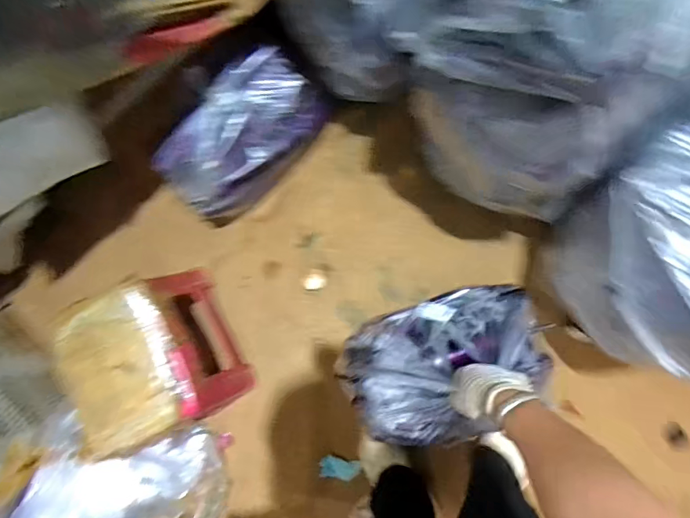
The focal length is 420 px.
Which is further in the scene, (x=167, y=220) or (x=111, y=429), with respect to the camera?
(x=167, y=220)

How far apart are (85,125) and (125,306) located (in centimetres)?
35.8

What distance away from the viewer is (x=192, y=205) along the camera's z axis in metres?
0.958

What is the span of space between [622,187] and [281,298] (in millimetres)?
730

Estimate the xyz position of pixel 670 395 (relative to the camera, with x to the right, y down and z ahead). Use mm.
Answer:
(687, 287, 891)

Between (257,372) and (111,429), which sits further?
(257,372)

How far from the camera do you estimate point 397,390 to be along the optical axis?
687 mm

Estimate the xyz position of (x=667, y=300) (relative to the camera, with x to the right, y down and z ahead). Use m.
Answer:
(0.441, 0.057, 0.577)

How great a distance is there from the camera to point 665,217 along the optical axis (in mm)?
576

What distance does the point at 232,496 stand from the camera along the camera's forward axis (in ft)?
3.327

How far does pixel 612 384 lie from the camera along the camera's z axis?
93.1 centimetres

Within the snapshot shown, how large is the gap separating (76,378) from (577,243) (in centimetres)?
99.2

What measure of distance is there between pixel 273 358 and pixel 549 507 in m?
0.776

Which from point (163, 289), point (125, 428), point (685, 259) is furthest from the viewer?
point (163, 289)

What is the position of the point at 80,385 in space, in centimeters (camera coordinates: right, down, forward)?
(-50.7, 24.3, 80.9)

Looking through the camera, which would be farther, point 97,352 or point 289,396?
point 289,396

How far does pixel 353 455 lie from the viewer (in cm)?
99.4

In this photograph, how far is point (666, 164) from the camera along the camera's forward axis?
0.578m

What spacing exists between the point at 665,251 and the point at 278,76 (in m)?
0.771

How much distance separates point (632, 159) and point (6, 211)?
1132 millimetres

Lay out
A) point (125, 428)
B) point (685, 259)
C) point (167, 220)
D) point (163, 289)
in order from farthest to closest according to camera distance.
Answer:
point (167, 220) → point (163, 289) → point (125, 428) → point (685, 259)

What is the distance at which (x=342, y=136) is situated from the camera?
3.352 feet

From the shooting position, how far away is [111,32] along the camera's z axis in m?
0.776
